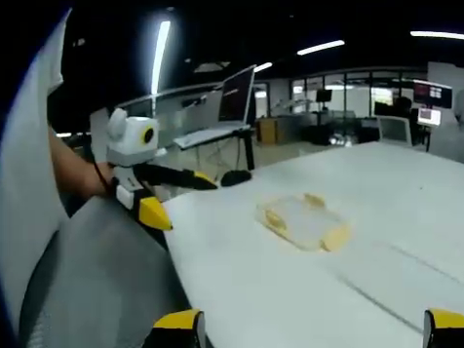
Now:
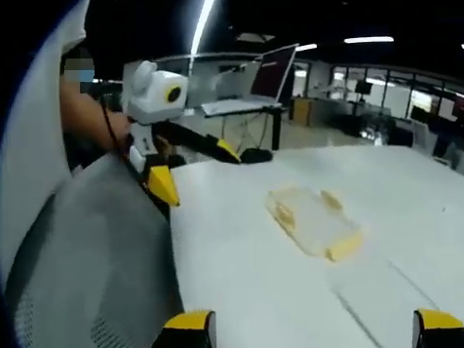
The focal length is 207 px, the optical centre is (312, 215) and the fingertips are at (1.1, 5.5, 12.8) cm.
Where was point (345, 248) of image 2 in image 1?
[337, 237]
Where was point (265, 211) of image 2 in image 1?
[255, 222]
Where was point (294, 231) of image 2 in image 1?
[286, 232]
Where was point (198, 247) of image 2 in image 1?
[196, 263]
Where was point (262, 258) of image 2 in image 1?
[262, 261]
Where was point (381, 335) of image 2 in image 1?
[389, 302]
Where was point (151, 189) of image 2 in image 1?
[143, 221]
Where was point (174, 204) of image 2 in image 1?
[168, 228]
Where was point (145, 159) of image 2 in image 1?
[133, 194]
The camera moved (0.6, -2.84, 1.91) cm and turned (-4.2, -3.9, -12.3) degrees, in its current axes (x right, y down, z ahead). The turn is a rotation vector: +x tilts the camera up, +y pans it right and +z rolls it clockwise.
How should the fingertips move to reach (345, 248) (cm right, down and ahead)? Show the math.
In image 1: (337, 237)
Lens distortion: small
Corrected for the turn = (337, 237) rotated by (4.2, 3.9, 12.3) degrees = (347, 228)
Parallax in y = 228 - 248 = -20 px
Pixels from centre = 228 - 215 = 13 px
Depth = (focal length * move down - pixels from centre * move ahead) / parallax = (207 * (-2.84) - 13 * 1.91) / (-20) = (-587.88 - 24.83) / (-20) = -612.71 / (-20) = 30.6 cm
Right of the camera ≈ 5.0 cm
Down from the camera ≈ 5.0 cm
Offset = (right, down, depth) - fingertips = (5.0, 5.0, 30.6) - (1.1, 5.5, 12.8) = (3.9, -0.5, 17.8) cm
If I closed now, would that point be between the fingertips? no
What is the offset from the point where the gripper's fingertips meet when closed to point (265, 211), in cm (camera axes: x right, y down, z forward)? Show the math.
In image 1: (255, 222)
Lens distortion: small
Corrected for the turn = (255, 222) rotated by (4.2, 3.9, 12.3) degrees = (271, 196)
Parallax in y = 196 - 211 = -15 px
Pixels from centre = 196 - 215 = -19 px
Depth = (focal length * move down - pixels from centre * move ahead) / parallax = (207 * (-2.84) - (-19) * 1.91) / (-15) = (-587.88 - (-36.29)) / (-15) = -551.59 / (-15) = 36.8 cm
Right of the camera = (x - centre x) * depth / focal length = (265 - 312) * 36.8 / 207 = -8.4 cm
Down from the camera = (y - centre y) * depth / focal length = (211 - 215) * 36.8 / 207 = -0.7 cm
Offset = (right, down, depth) - fingertips = (-8.4, -0.7, 36.8) - (1.1, 5.5, 12.8) = (-9.5, -6.2, 24.0) cm
If I closed now, would that point be between the fingertips? no
